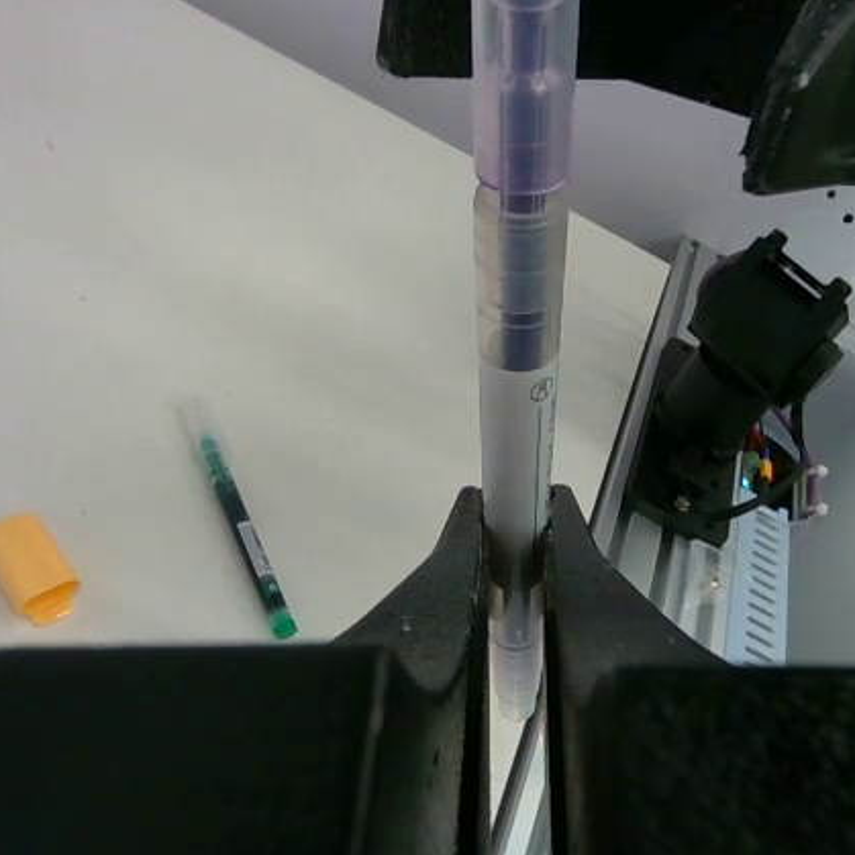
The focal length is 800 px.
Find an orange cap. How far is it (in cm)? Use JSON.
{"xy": [21, 556], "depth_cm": 31.0}
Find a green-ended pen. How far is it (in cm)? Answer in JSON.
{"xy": [203, 431], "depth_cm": 40.8}
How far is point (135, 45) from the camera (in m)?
0.651
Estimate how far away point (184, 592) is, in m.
0.344
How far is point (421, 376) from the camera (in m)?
0.504
